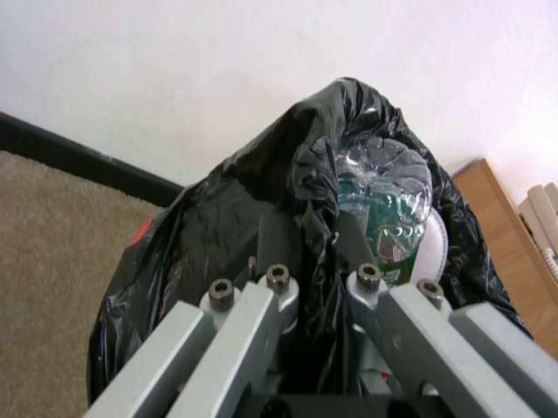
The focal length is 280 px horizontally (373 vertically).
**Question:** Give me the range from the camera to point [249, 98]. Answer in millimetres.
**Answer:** 414 millimetres

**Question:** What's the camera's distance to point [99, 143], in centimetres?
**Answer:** 43.6 centimetres

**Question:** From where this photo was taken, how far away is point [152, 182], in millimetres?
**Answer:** 499 millimetres

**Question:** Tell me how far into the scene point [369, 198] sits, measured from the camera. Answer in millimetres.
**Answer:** 141 millimetres

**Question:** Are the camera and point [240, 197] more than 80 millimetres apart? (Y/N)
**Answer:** Y

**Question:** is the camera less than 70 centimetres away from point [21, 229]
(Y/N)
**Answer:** Y

